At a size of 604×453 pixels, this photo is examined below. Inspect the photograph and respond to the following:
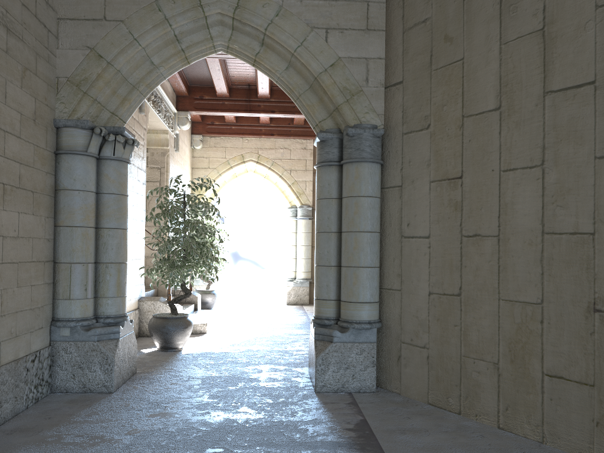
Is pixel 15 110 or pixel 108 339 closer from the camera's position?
pixel 15 110

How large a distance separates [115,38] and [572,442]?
11.3 ft

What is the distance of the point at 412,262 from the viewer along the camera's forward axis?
3.32 m

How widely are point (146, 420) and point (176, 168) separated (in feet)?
17.7

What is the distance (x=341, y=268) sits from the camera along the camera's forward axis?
11.6 ft

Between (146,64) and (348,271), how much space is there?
6.37 feet

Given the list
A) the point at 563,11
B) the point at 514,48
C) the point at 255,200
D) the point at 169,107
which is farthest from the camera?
the point at 255,200

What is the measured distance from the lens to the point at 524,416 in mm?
2623

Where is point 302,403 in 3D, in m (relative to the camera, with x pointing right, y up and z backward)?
(0.01, -0.92, -3.15)

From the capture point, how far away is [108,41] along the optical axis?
132 inches

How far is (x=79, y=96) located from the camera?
3.35 meters

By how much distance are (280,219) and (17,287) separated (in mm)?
8348

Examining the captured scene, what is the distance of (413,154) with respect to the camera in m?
3.32

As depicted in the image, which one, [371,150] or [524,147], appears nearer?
[524,147]

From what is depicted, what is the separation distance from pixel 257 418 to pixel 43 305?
1503mm

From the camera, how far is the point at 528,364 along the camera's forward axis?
2610mm

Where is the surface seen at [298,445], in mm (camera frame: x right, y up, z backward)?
(-15, -918, -2463)

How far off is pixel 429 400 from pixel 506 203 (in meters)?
1.28

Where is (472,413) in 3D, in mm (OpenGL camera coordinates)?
(946, -900, -2895)

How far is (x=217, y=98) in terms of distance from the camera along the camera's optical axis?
756 centimetres

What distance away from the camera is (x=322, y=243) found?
3606mm

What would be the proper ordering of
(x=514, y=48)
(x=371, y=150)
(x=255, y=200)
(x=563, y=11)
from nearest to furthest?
(x=563, y=11) < (x=514, y=48) < (x=371, y=150) < (x=255, y=200)

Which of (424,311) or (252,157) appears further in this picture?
(252,157)
